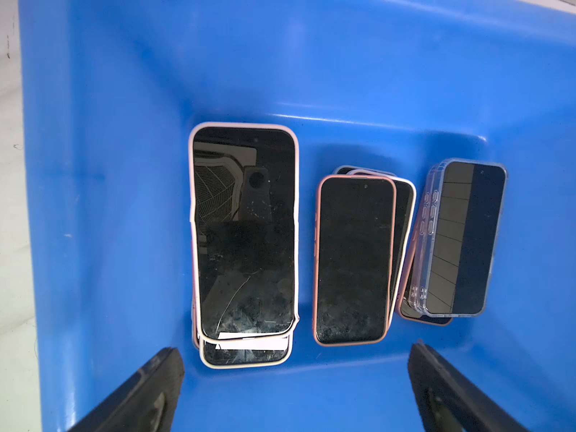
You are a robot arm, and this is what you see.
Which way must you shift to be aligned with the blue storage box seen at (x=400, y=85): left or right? Right, as far as I can tell.
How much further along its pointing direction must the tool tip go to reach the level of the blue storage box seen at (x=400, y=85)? Around 14.0 centimeters forward.
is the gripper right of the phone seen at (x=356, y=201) no
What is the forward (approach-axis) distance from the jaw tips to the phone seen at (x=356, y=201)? 13.6 centimeters or so.
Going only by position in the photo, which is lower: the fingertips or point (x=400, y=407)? Point (x=400, y=407) is lower in the photo.
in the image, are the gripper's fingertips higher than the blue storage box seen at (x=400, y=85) No.
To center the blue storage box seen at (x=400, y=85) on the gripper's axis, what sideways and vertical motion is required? Shift 8.5 centimeters right and 8.8 centimeters up.
